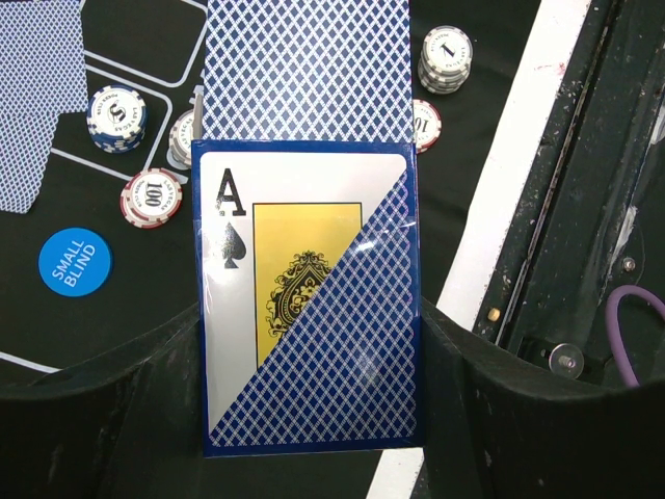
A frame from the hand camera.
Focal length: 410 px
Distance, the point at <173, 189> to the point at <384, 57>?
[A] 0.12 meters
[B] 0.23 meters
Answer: B
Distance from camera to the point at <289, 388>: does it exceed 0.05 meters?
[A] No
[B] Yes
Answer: B
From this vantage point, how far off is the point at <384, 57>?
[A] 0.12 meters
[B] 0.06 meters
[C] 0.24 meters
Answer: A
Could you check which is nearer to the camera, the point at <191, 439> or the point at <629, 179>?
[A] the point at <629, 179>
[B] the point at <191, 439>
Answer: B
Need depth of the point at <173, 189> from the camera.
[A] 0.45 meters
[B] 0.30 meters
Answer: B
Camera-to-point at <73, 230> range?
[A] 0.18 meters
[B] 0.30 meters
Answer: B
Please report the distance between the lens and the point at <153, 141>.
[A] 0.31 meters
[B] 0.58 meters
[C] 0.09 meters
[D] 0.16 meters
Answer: A
